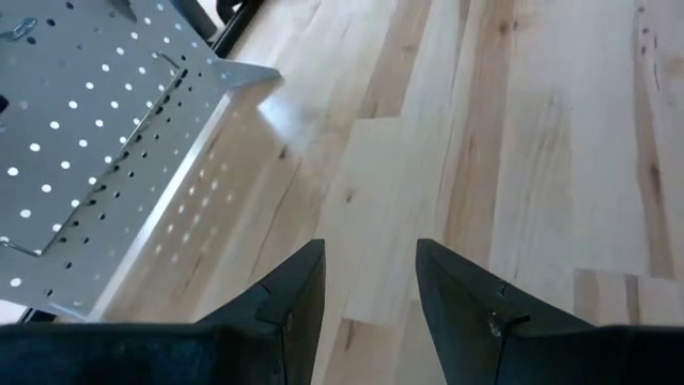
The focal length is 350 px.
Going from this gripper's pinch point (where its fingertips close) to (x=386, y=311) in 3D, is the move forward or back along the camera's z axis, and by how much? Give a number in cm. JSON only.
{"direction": "forward", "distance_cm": 11.1}

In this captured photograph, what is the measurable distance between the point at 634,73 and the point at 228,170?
1.178ft

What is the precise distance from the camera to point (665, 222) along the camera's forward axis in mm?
186

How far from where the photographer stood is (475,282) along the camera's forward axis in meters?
0.075

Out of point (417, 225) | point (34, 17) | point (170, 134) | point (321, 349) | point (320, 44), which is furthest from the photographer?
point (320, 44)

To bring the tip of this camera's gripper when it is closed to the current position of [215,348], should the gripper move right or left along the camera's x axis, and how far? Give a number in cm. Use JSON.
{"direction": "left", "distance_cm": 2.3}

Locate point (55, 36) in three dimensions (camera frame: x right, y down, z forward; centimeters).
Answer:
(-25.4, -13.9, 30.1)

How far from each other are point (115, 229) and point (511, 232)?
353 millimetres

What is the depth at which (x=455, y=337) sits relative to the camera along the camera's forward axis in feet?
0.258

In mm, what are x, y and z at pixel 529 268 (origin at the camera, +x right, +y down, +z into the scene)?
(108, 43, 200)

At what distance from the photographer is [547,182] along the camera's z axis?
225mm

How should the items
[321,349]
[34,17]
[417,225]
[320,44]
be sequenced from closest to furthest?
[321,349] → [417,225] → [34,17] → [320,44]

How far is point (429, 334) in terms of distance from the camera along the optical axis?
203 mm

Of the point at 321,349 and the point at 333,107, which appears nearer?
the point at 321,349

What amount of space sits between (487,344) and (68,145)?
37.2 cm

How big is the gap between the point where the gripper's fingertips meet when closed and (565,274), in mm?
142

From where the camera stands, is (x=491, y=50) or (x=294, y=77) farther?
(x=294, y=77)

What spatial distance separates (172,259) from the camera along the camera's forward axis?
0.330 meters

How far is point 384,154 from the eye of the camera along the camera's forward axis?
29.5cm

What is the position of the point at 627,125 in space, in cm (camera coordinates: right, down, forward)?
(18.5, -4.5, 22.3)

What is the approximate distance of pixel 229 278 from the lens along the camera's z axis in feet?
0.943

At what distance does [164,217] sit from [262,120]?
0.497 feet

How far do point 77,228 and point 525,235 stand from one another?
0.368 m

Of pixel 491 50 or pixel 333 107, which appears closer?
pixel 491 50

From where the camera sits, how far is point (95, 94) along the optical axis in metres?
0.325

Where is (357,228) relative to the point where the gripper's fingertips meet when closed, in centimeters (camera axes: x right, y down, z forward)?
(0.0, 0.6, 15.5)

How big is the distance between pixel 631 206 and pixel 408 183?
13.6 centimetres
